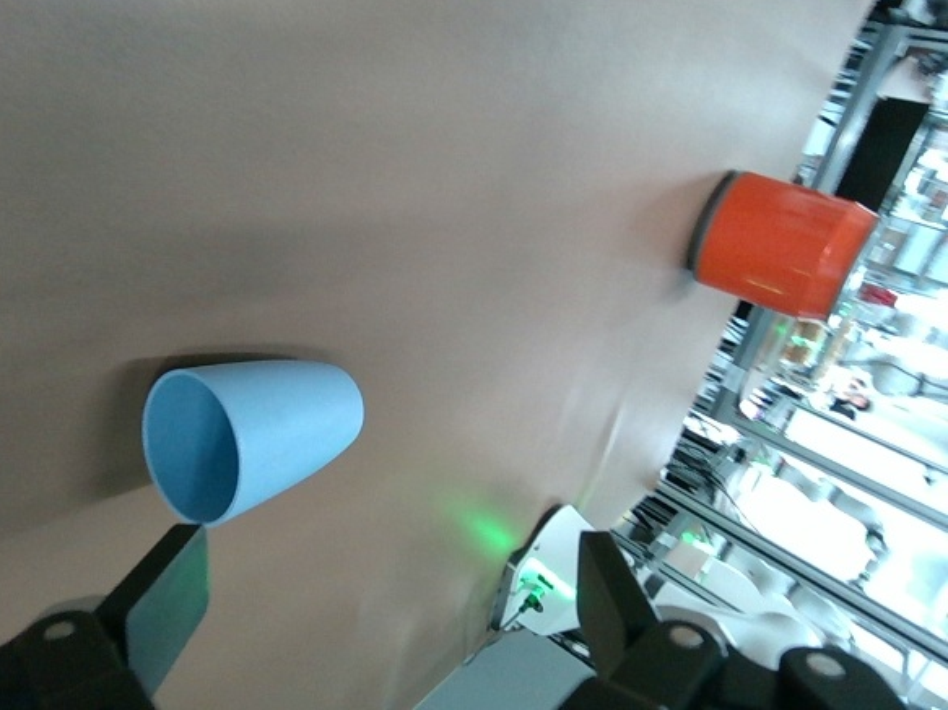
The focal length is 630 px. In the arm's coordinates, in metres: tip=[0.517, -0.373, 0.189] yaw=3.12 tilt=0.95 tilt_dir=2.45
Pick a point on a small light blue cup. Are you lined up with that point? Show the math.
Small light blue cup: pixel (223, 465)
Where the gripper would land if lowered vertically: (70, 297)
Gap right in the image ~ 0.036 m
Gap up in the image ~ -0.122 m
Image right, in the arm's axes = (cos(yaw), sin(yaw)) = (cos(3.12), sin(3.12)) = (-1.000, 0.022)
Image up, in the arm's axes = (-sin(yaw), cos(yaw)) = (-0.022, -1.000)
Move = gap right * image right + gap up * image up = 0.036 * (-1.000, 0.022) + (-0.122) * (-0.022, -1.000) = (-0.033, 0.123) m
Target = tip + move = (0.517, -0.373) + (-0.033, 0.123) = (0.484, -0.250) m
Length of the move = sqrt((-0.033)**2 + 0.123**2) = 0.127 m
Lined up (within 0.02 m)? 0.127 >= 0.02, so no
